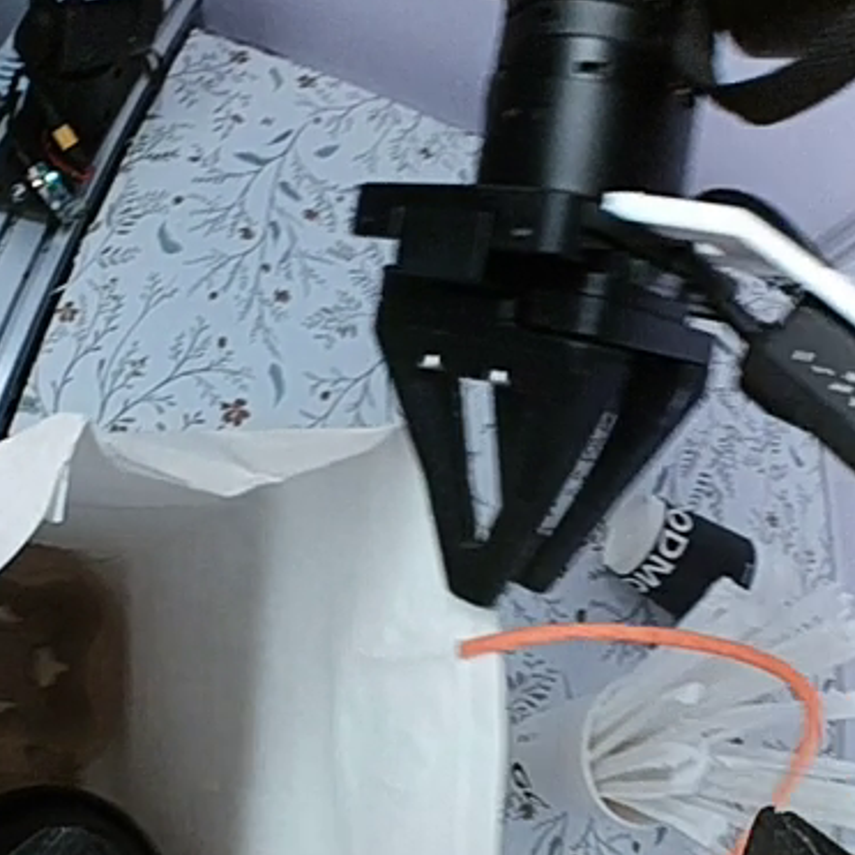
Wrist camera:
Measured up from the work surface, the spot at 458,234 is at 33.1cm.
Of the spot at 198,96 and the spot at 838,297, the spot at 838,297 is higher.
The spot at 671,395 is 31.6cm above the work surface.
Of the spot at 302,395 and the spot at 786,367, the spot at 302,395 is lower.
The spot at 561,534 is 27.9cm above the work surface.
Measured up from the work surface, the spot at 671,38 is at 37.1cm.
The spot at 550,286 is 33.5cm above the work surface.
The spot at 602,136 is 35.0cm above the work surface.
